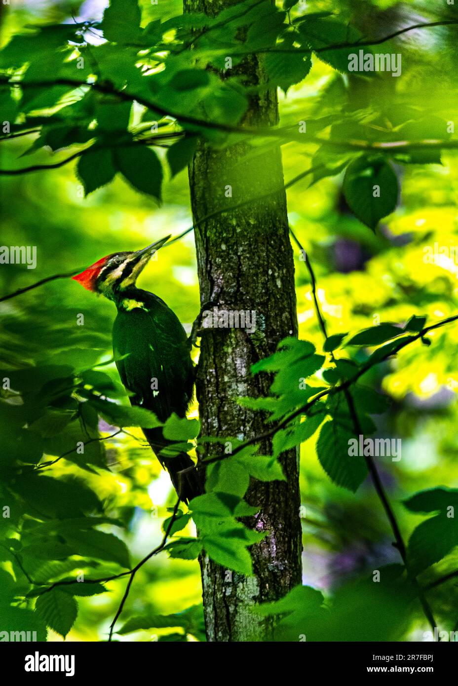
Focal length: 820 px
From this vantage point, how far off is the surface at (231, 437)? No need to be exact.
Answer: The estimated depth of the surface at (231, 437) from the camera is 3 feet.
Ranking the pileated woodpecker and the surface at (185, 294) by distance from the camera, which comes out farther?
Answer: Seen from the camera, of the pileated woodpecker and the surface at (185, 294) the further one is the surface at (185, 294).
Is the surface at (161, 384) nearer to the camera than the surface at (270, 518), or the other way round?
Answer: From the camera's viewpoint, the closer of the surface at (270, 518) and the surface at (161, 384) is the surface at (270, 518).
